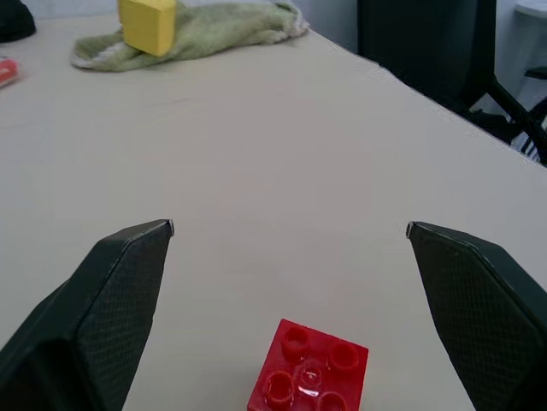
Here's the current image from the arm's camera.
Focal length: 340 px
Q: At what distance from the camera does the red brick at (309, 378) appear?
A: around 114 mm
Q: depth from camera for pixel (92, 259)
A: around 68 mm
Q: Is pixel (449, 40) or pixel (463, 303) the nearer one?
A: pixel (463, 303)
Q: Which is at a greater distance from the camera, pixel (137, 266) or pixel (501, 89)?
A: pixel (501, 89)
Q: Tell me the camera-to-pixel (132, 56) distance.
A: around 422 mm
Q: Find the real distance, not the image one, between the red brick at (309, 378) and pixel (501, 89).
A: around 1031 mm
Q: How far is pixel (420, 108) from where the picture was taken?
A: around 345 mm
